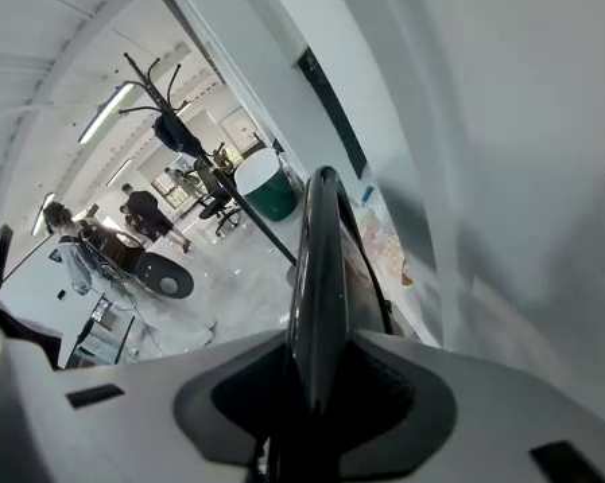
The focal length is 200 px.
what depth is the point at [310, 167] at Estimated at 3.2 feet.
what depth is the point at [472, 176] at Estimated at 0.4 feet.
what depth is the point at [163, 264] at Estimated at 4.2 feet.
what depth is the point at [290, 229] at Estimated at 7.0 feet.
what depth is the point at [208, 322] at Estimated at 5.5 feet.
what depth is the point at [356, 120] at Estimated at 0.6 feet.
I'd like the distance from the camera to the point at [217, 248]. I'd say 9.6 feet.
